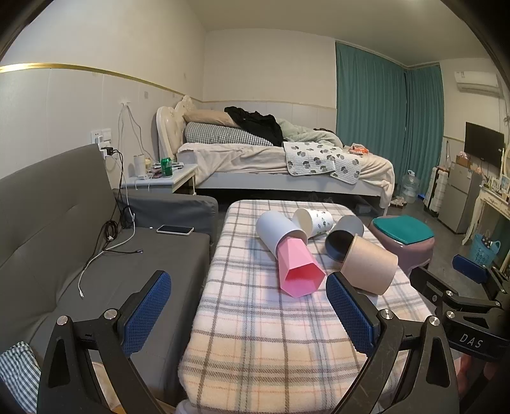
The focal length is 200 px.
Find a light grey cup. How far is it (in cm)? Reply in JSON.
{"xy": [277, 232], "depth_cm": 35.1}
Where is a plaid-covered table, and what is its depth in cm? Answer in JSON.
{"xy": [255, 334], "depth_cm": 22.4}
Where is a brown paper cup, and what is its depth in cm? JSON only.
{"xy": [369, 267], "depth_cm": 25.1}
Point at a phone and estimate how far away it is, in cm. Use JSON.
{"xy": [174, 229], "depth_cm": 84.2}
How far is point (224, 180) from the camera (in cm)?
154.7
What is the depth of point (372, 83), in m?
2.253
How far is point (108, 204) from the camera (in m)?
0.745
